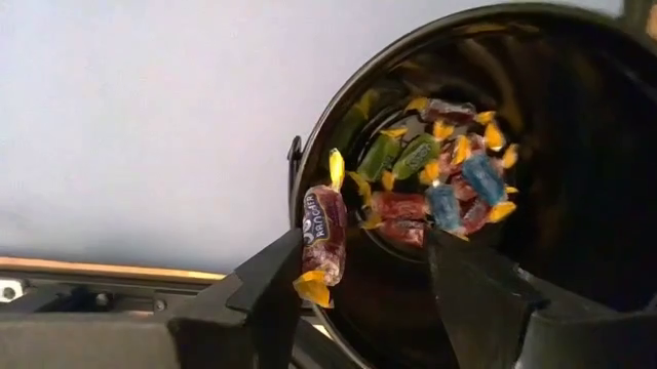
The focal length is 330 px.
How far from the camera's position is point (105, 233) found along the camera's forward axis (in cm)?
25.2

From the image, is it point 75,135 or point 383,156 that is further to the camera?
point 75,135

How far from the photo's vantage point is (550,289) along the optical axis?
6.5 centimetres

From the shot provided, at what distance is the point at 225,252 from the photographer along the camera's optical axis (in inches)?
9.86

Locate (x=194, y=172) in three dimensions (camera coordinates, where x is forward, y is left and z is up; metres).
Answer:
(0.241, 0.099, 0.011)

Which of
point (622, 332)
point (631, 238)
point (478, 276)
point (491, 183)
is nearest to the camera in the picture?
point (622, 332)

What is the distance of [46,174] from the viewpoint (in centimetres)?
24.7

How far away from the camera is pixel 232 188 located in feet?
0.793

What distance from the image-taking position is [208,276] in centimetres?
25.0

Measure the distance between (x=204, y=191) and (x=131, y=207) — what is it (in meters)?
0.059

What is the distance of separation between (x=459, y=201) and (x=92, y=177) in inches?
10.29

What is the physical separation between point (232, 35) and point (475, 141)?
0.571 ft

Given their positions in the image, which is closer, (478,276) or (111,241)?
(478,276)

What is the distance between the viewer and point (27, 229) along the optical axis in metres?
0.255

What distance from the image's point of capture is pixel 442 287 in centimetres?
9.0

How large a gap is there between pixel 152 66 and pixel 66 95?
6.9 cm

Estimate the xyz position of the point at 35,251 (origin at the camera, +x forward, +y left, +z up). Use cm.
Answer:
(25.8, 23.2, -5.0)
